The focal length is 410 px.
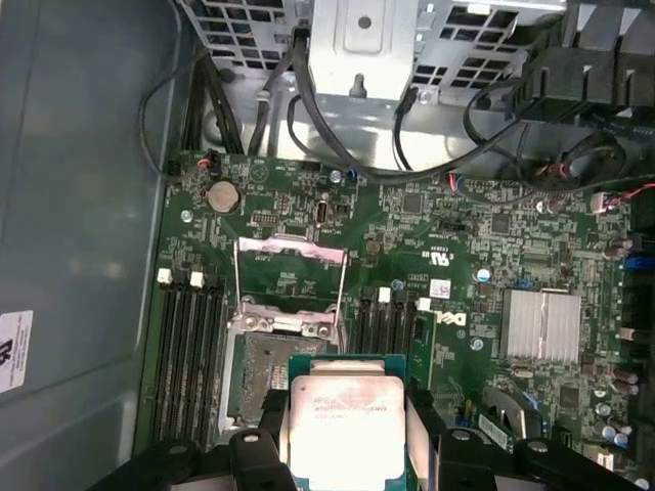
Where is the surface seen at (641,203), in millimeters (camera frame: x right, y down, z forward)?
(199, -30, 253)

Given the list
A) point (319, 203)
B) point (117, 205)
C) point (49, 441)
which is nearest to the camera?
point (49, 441)

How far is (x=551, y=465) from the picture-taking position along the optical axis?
0.318 feet

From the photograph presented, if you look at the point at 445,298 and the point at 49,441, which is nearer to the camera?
the point at 49,441

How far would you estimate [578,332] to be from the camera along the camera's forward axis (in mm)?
244

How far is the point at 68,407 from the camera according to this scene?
0.191 m

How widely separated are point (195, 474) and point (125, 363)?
16.5 cm

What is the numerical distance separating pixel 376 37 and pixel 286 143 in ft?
0.362

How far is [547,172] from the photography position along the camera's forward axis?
26.0cm

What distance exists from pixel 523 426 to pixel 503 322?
0.256ft

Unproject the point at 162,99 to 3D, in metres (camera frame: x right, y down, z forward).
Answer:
(-0.102, -0.094, 0.252)

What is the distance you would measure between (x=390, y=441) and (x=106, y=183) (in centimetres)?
17.6

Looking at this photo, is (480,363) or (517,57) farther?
(480,363)

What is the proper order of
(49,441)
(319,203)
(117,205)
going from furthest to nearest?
(319,203) → (117,205) → (49,441)

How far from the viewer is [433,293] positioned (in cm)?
26.0

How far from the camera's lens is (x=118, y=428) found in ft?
0.804

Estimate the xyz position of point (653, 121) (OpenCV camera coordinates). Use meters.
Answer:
(0.156, -0.061, 0.190)

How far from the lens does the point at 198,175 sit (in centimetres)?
26.8

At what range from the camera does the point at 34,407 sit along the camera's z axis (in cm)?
16.7

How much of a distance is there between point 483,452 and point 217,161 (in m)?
0.218

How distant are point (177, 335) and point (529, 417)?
0.667 ft

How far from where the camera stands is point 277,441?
116 millimetres

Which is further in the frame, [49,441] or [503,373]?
[503,373]
